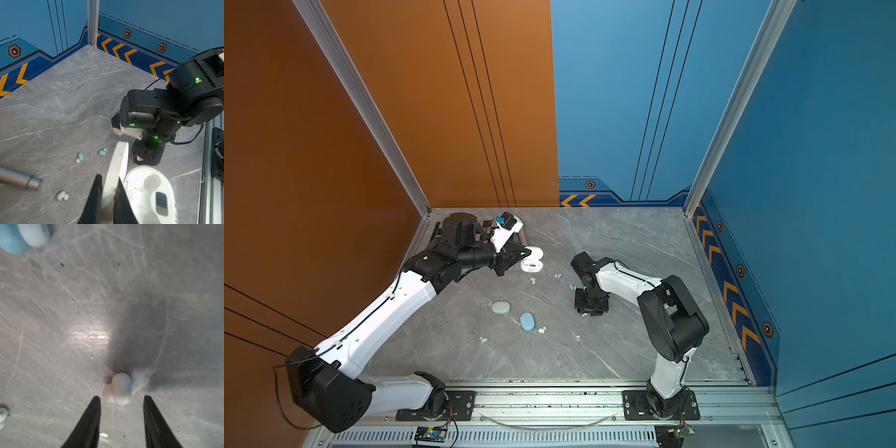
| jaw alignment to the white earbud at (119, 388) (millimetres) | left: 0 and up: 12 |
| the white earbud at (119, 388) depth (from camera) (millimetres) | 90 |
